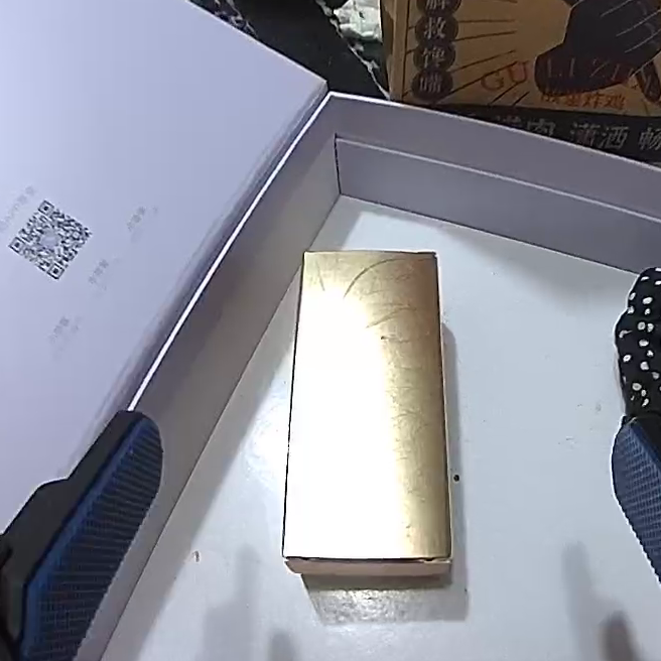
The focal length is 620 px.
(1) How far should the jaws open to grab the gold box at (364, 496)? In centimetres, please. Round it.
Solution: Approximately 4 centimetres.
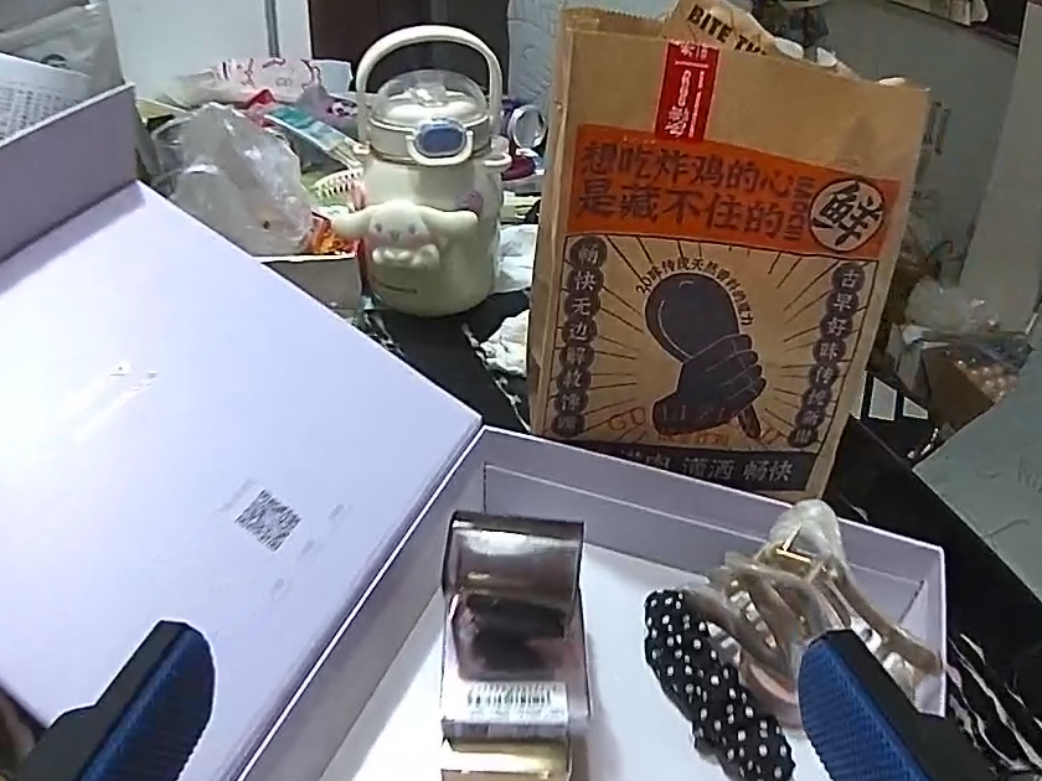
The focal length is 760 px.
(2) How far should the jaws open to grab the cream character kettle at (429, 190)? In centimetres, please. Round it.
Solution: Approximately 9 centimetres.
